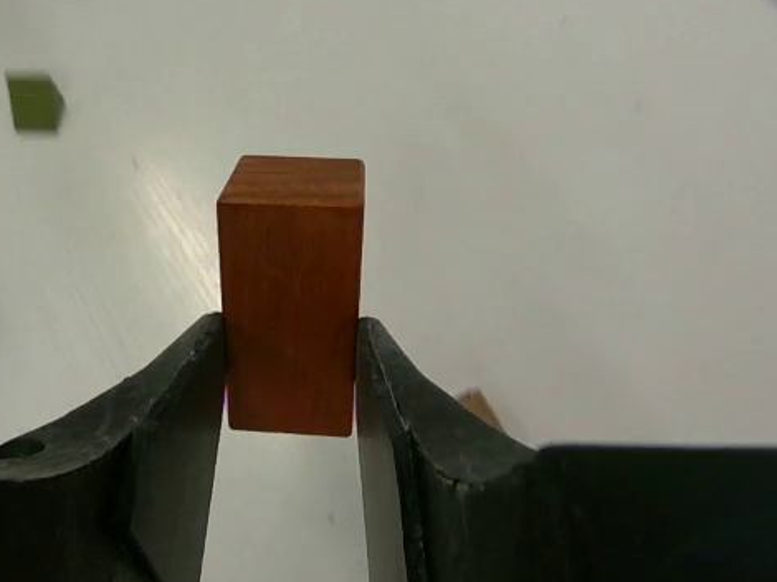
Estimate the dark brown block at (288, 212)'s real width, not how big it looks in the image. 0.029 m.
How far into the scene is the dark brown block at (288, 212), counting from the camera? 0.133 m.
I'm curious how long the dark brown block at (288, 212) is. 0.065 m.
